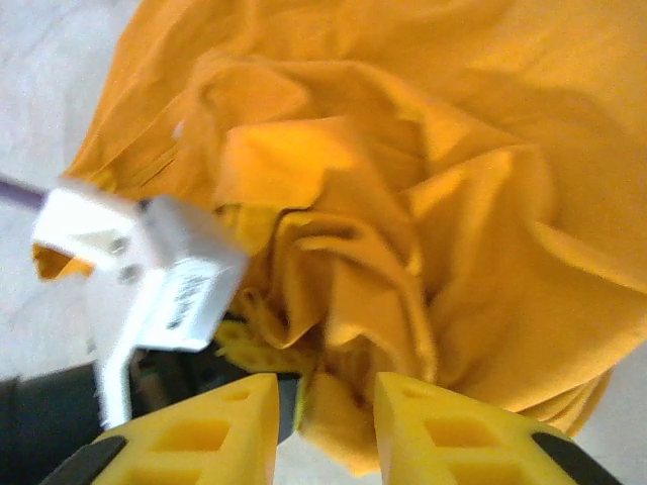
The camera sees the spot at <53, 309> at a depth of 31.6 centimeters.
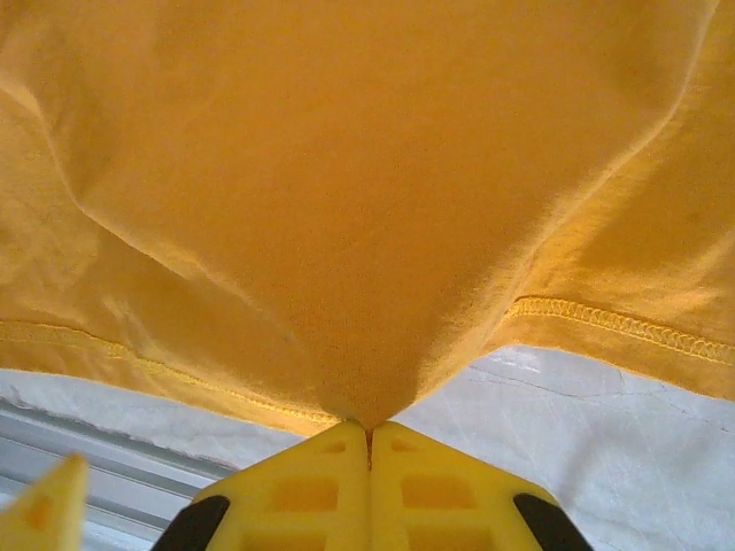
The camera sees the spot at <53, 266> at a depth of 21.7 centimeters.
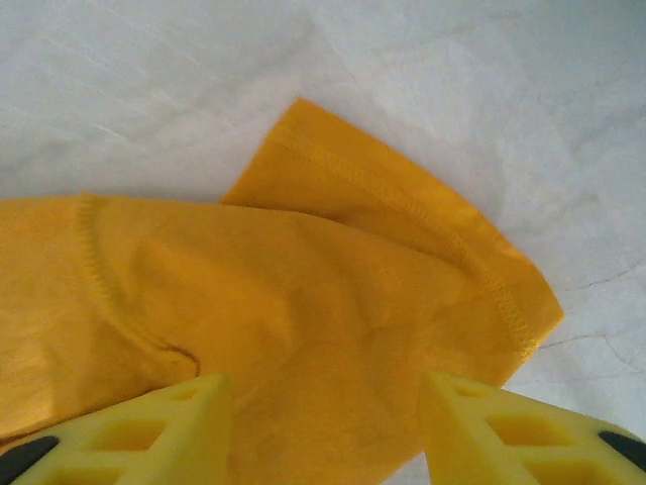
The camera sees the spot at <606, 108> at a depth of 16.2 centimeters.
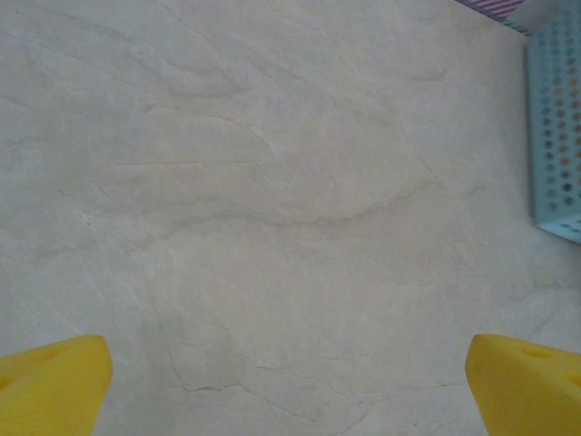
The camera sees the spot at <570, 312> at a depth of 35.2 centimeters.
